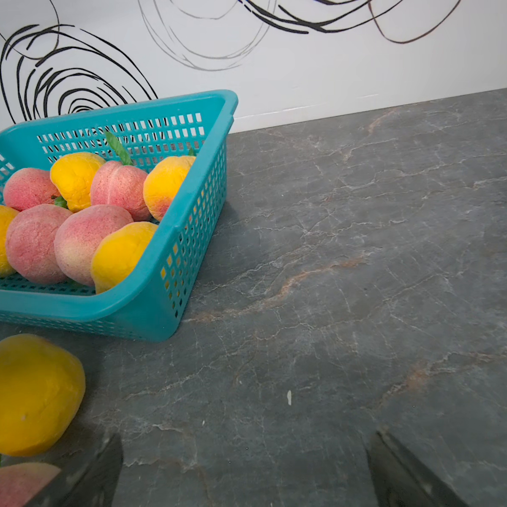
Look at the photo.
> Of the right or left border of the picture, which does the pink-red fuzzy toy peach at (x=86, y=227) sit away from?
Right.
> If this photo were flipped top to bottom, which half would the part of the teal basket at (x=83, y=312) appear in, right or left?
Left.
